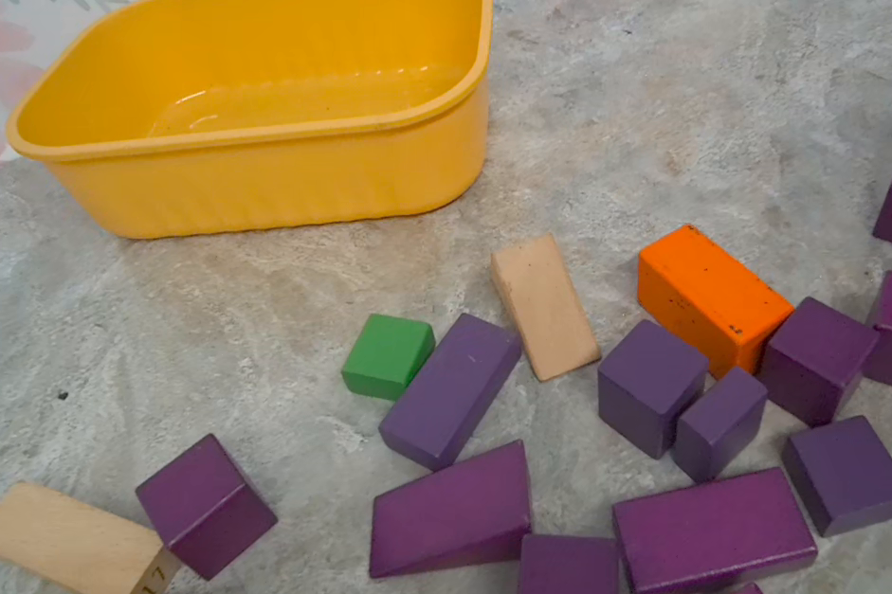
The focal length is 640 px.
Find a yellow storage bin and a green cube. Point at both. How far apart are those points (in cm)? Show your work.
Yellow storage bin: at (283, 102), depth: about 42.3 cm
Green cube: at (391, 351), depth: about 26.6 cm
Difference across the image: about 17.7 cm
Depth difference = 42.3 - 26.6 = 15.7 cm
Total distance = sqrt(difference across the image^2 + depth difference^2) = sqrt(17.7^2 + 15.7^2) = 23.7 cm
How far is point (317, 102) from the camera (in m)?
0.419
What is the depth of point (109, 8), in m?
0.436
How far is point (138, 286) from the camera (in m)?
0.327
